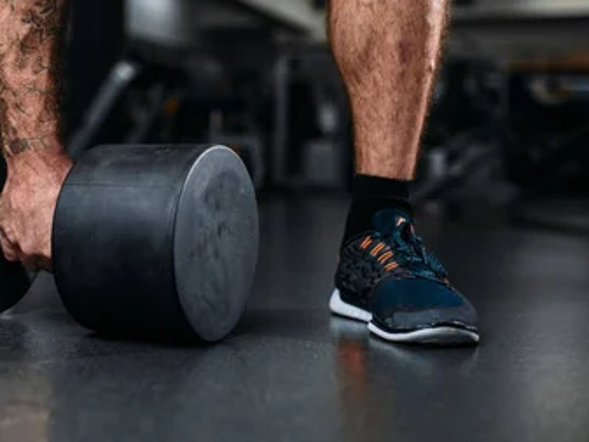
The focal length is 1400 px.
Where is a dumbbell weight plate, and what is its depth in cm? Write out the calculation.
Location: (156, 241)
Endpoints: (53, 250), (257, 231)
Size in the image = sqrt((257 - 53)^2 + (250 - 231)^2) = 205 px
Actual size ≈ 18.8 cm
Distance = focal length * actual size / size in the image = 1400 * 18.8 / 205 = 128.4 cm
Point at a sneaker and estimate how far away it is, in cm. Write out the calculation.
Location: (401, 287)
Endpoints: (348, 243), (474, 343)
Size in the image = sqrt((474 - 348)^2 + (343 - 243)^2) = 161 px
Actual size ≈ 15.8 cm
Distance = focal length * actual size / size in the image = 1400 * 15.8 / 161 = 137.4 cm
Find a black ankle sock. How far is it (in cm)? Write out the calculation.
Location: (373, 201)
Endpoints: (343, 231), (402, 180)
Size in the image = sqrt((402 - 343)^2 + (231 - 180)^2) = 78 px
Actual size ≈ 8.2 cm
Distance = focal length * actual size / size in the image = 1400 * 8.2 / 78 = 147.2 cm
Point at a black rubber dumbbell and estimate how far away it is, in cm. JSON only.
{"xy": [102, 236], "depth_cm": 127.3}
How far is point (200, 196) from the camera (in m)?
1.284
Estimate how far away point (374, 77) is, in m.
1.480
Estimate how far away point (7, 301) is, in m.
1.479
